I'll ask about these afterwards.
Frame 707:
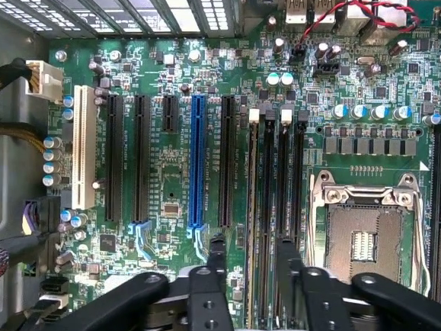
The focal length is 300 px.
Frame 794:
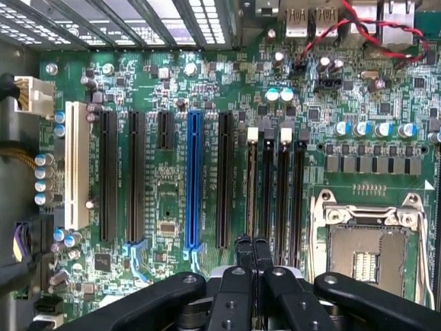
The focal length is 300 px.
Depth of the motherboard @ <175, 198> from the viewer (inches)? about 8.2 inches
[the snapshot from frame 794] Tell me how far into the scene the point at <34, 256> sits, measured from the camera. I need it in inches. about 7.8 inches
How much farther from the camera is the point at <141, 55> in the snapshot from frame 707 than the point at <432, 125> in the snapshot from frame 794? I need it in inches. 1.1 inches
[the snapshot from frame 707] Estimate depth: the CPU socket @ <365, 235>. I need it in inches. about 7.9 inches
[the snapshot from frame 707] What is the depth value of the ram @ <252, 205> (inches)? about 8.1 inches
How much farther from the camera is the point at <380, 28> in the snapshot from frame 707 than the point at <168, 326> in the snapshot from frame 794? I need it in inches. 2.9 inches
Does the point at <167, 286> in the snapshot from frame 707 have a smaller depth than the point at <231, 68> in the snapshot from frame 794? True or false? true
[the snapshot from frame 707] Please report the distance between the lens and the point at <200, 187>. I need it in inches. about 8.2 inches
